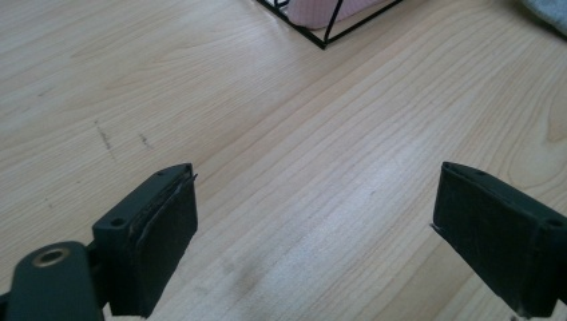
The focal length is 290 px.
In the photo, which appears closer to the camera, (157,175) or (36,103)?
(157,175)

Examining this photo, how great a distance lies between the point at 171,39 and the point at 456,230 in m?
0.240

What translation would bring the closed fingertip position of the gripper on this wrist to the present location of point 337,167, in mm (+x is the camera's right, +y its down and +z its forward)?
(21, -2, 56)

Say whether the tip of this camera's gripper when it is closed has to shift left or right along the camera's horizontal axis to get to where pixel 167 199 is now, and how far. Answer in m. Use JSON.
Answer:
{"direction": "left", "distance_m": 0.042}

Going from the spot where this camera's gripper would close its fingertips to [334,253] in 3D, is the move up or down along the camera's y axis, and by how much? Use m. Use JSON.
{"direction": "down", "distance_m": 0.040}

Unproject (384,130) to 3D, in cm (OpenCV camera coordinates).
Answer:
(6.3, -1.8, 18.0)

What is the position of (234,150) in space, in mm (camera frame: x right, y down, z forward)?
(-30, -6, 179)

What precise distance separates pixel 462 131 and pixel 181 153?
17.3cm

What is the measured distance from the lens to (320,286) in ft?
0.449

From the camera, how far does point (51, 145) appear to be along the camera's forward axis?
189 mm

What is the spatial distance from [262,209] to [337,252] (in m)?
0.045

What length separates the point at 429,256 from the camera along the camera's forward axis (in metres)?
0.141

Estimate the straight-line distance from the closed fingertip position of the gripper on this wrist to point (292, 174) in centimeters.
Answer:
5.6

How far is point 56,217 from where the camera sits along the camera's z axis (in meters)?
0.162

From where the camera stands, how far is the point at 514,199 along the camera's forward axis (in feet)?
0.235

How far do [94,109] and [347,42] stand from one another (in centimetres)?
19.2

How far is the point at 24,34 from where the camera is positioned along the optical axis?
0.252 metres

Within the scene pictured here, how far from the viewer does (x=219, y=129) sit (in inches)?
7.39

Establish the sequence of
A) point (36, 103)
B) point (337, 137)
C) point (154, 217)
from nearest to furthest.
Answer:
point (154, 217)
point (337, 137)
point (36, 103)

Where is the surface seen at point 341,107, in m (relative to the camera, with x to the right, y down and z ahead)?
(0.039, -0.034, 0.191)

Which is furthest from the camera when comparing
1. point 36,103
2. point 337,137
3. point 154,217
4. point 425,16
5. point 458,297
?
point 425,16

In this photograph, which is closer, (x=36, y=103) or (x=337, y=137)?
(x=337, y=137)

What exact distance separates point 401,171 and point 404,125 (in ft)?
0.112

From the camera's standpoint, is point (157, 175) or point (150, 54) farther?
point (150, 54)

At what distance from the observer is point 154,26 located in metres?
0.247

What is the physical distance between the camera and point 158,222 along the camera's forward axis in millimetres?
73

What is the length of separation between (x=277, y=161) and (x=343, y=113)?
0.055 meters
